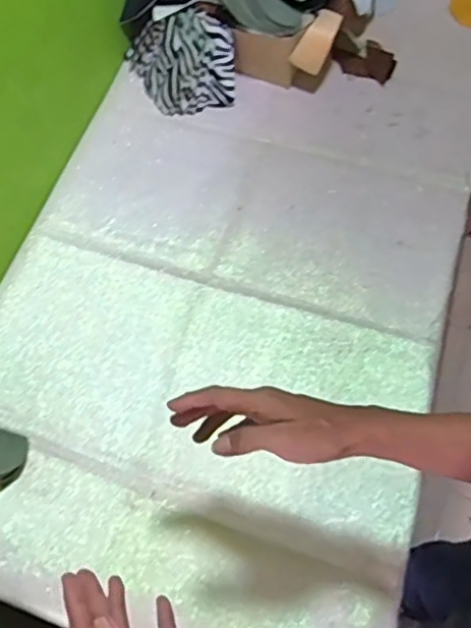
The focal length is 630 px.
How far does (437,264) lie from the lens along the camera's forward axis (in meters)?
0.879

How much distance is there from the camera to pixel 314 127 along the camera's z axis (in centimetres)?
98.0

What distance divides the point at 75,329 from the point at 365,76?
623mm

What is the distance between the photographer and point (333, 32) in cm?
92.0

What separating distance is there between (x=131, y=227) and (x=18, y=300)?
0.189 meters

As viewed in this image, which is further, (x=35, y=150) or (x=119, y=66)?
(x=119, y=66)

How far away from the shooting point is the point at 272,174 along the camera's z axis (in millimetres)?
955

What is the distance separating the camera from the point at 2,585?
740 mm

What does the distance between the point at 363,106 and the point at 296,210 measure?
217 millimetres

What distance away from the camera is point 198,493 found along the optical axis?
0.788m

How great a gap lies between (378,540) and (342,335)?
9.77 inches

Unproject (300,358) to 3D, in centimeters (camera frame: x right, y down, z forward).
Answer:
(8.5, 5.6, 84.4)

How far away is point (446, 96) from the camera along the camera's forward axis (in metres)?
0.997

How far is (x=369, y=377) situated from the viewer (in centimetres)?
83.0

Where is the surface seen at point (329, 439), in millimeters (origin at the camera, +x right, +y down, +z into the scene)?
(74, 96, 516)

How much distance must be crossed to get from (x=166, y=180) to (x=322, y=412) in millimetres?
525

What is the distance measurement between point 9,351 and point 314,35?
64.0 cm

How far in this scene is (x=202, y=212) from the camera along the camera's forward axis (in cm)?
92.7

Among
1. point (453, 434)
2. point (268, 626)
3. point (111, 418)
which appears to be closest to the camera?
point (453, 434)

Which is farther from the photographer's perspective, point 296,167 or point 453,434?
point 296,167

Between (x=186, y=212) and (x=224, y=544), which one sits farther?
(x=186, y=212)

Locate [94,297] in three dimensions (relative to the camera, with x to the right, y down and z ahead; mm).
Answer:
(-198, -25, 880)

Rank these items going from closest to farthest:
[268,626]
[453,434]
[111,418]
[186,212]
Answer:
1. [453,434]
2. [268,626]
3. [111,418]
4. [186,212]
